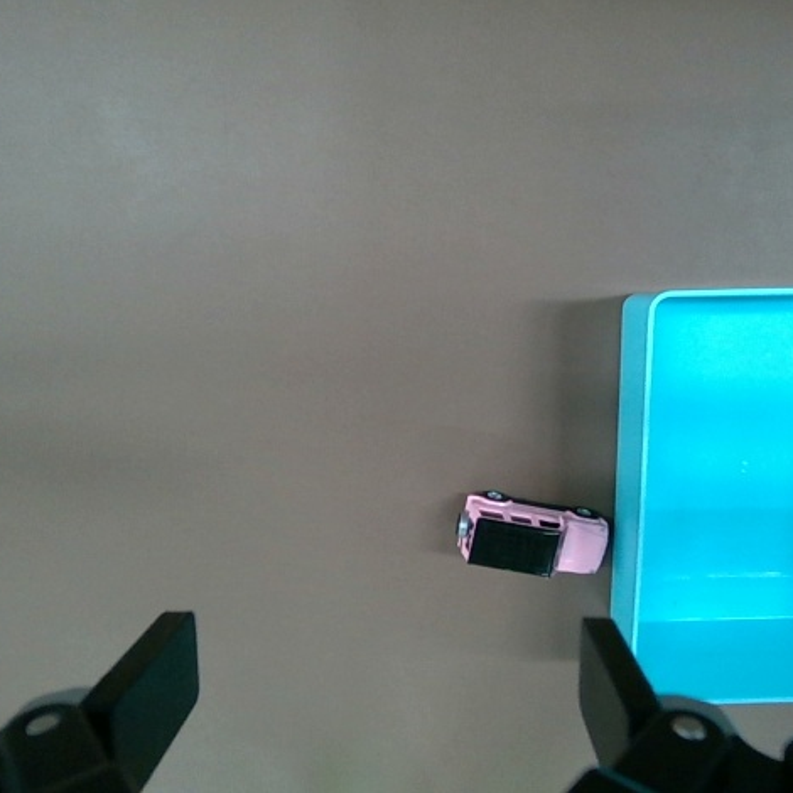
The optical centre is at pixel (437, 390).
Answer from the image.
Estimate the offset from the camera to the pink jeep toy in inches, expressed along x right, y down, z forward.
[2.2, 4.5, 21.0]
